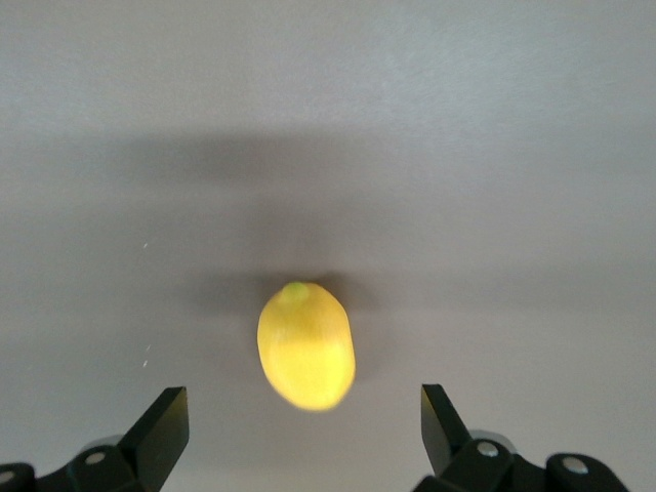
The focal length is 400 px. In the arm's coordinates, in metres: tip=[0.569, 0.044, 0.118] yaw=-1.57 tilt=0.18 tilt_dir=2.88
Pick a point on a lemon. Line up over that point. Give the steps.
Lemon: pixel (305, 345)
Going straight down, the gripper lands at: (318, 300)
Gap right in the picture ≈ -0.007 m
Gap up in the picture ≈ -0.021 m
Picture right, in the arm's axes = (cos(yaw), sin(yaw)) = (cos(-1.57), sin(-1.57)) = (0.001, -1.000)
Picture up, in the arm's axes = (-sin(yaw), cos(yaw)) = (1.000, 0.001)
Move = gap right × picture right + gap up × picture up = -0.007 × (0.001, -1.000) + (-0.021) × (1.000, 0.001) = (-0.021, 0.007) m
Target = tip + move = (0.569, 0.044) + (-0.021, 0.007) = (0.548, 0.051) m
Distance to move = √((-0.021)² + 0.007²) = 0.022 m
Already lined up (within 0.02 m)? 0.022 ≥ 0.02, so no
